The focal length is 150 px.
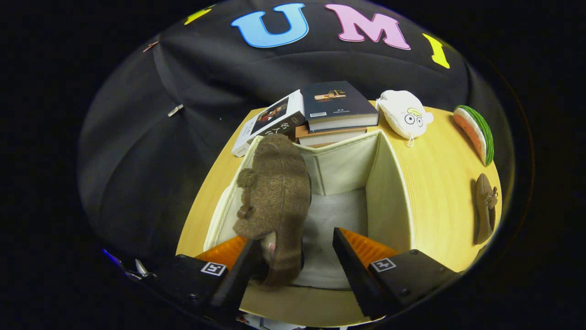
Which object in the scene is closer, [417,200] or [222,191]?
[417,200]

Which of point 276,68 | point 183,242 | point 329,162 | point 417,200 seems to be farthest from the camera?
point 276,68

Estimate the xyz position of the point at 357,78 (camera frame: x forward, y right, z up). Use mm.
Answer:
(517, 277, 481)

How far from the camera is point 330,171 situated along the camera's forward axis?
0.23m

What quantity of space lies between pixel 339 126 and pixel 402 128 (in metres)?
0.20

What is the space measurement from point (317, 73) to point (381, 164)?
59.4 cm

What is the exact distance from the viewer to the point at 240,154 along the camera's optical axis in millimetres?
465

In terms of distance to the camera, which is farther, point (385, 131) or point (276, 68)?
point (276, 68)

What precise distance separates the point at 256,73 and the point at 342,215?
72.0 cm

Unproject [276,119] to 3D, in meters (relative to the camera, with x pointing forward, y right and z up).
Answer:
(0.374, -0.054, 0.156)

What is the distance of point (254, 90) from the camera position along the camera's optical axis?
61.0 cm

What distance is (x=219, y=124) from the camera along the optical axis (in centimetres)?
76.5

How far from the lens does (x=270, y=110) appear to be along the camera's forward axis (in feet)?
1.48

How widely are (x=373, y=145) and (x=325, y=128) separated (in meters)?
0.15

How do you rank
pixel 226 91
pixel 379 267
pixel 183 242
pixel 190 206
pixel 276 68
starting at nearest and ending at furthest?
pixel 379 267 < pixel 183 242 < pixel 276 68 < pixel 226 91 < pixel 190 206

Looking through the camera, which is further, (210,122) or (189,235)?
(210,122)

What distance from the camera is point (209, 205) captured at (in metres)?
0.39

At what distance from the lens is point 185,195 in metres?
0.68

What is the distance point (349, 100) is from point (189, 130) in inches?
32.98

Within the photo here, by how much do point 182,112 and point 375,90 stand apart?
1.03 metres

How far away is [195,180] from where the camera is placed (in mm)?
743

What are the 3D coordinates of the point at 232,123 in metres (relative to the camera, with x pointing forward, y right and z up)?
(0.778, -0.375, 0.316)

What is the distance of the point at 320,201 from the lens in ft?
0.99
